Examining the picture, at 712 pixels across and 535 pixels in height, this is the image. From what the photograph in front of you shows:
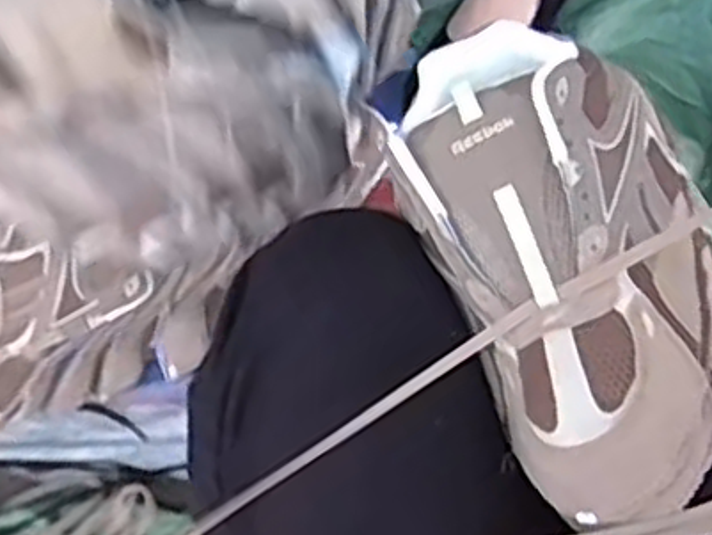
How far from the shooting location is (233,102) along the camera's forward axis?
645mm

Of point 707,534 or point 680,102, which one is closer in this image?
point 707,534

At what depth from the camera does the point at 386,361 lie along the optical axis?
530 millimetres

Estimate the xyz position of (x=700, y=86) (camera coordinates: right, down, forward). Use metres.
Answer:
(0.324, -0.169, 0.938)

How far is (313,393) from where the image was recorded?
0.53 meters

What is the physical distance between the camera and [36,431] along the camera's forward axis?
92.3cm

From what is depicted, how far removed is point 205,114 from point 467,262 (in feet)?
0.68

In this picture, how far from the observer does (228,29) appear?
25.71 inches

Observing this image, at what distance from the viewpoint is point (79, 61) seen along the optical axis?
0.59 metres

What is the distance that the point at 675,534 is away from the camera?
0.47m

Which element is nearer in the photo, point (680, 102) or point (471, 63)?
point (471, 63)

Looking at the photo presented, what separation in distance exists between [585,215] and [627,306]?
4.8 cm

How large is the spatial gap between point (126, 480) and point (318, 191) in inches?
13.40

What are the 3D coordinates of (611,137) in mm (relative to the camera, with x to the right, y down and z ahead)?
(129, -65, 511)

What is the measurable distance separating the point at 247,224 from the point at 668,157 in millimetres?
268

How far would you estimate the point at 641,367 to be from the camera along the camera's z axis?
478 mm

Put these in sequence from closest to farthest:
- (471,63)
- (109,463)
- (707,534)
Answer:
(707,534) < (471,63) < (109,463)

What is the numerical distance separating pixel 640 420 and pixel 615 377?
0.02 m

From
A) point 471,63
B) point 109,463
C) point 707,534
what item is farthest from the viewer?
point 109,463

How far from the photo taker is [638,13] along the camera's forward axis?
0.95 metres

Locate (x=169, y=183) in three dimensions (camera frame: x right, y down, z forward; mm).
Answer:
(-110, -51, 644)

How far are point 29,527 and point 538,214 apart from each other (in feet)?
1.82
